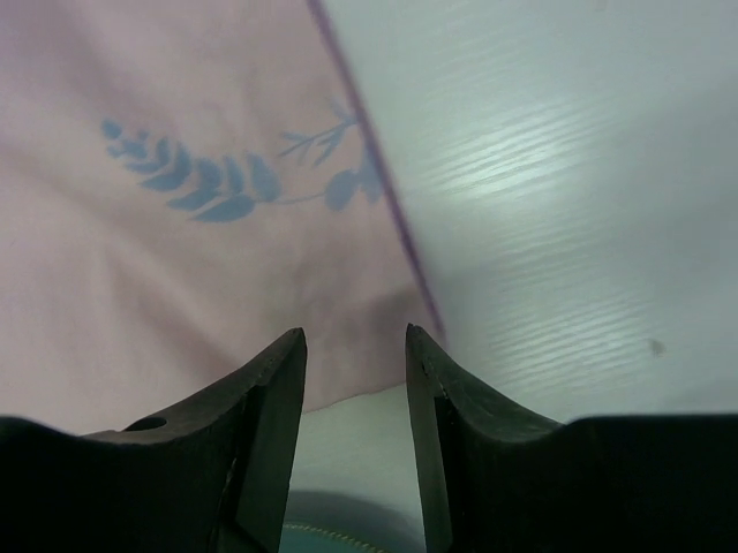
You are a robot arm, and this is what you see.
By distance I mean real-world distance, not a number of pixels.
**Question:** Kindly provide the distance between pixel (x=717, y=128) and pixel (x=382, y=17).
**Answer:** About 12.2 centimetres.

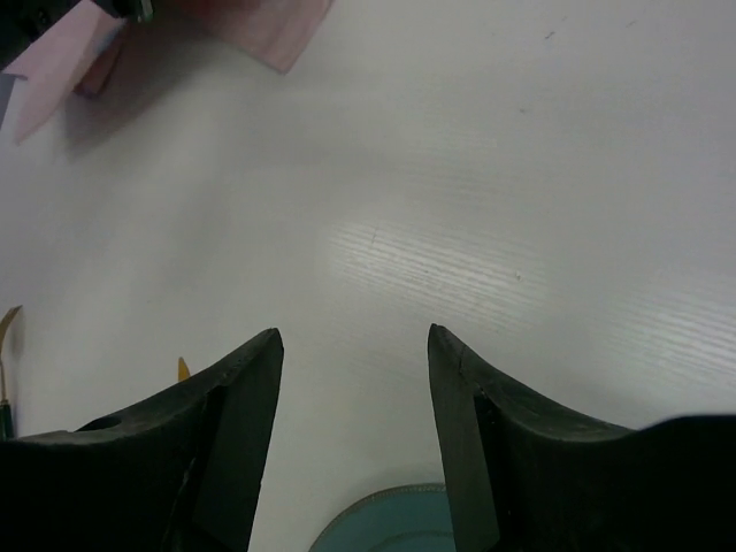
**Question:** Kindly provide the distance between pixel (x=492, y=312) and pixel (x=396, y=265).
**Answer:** About 7.0 centimetres.

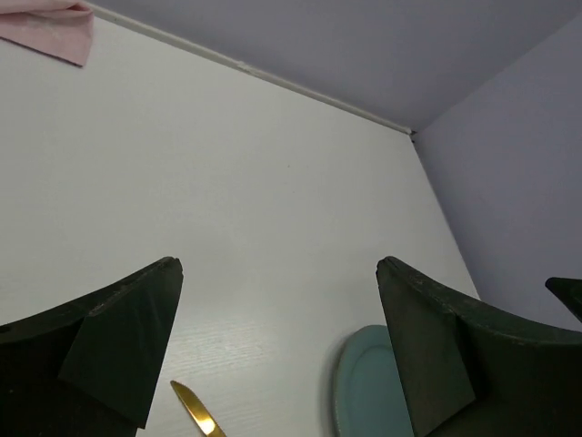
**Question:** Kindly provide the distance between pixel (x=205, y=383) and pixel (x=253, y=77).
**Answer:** About 51.0 centimetres.

